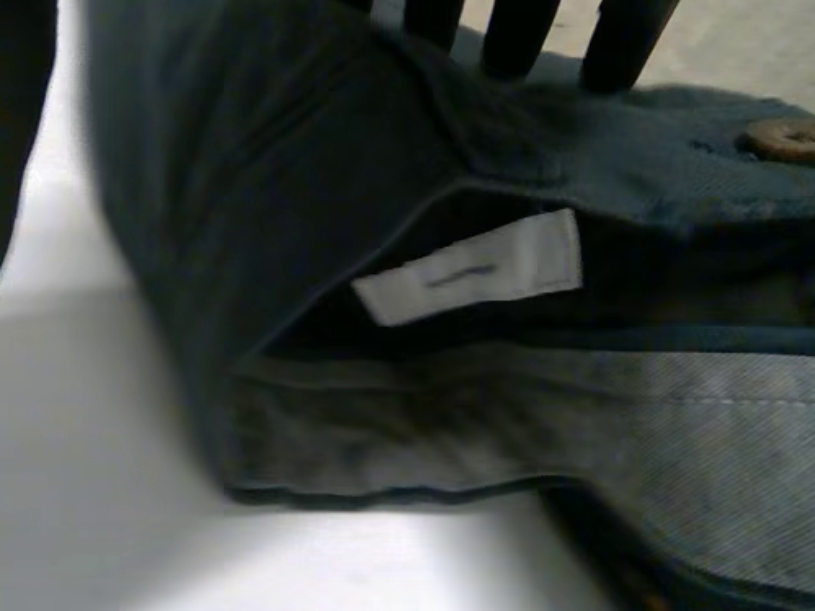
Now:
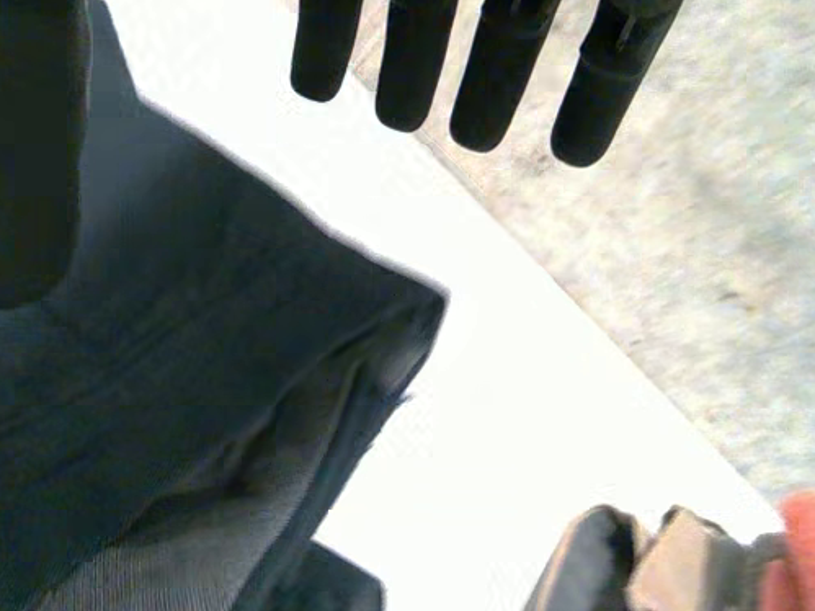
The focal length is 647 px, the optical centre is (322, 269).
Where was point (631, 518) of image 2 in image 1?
out of view
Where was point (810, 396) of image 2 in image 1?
out of view
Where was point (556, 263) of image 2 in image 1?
out of view
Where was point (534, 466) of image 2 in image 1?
out of view
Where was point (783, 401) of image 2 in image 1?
out of view
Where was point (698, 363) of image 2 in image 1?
out of view
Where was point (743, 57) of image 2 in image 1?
out of view
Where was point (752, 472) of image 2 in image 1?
out of view
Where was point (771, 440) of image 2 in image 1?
out of view
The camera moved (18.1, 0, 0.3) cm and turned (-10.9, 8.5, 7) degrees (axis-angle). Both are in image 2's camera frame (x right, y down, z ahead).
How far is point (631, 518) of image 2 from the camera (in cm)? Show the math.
Same point in image 1: out of view, so can't triangulate
Depth: about 35.1 cm
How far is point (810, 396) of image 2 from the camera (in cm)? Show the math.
Same point in image 1: out of view, so can't triangulate
Depth: about 54.8 cm
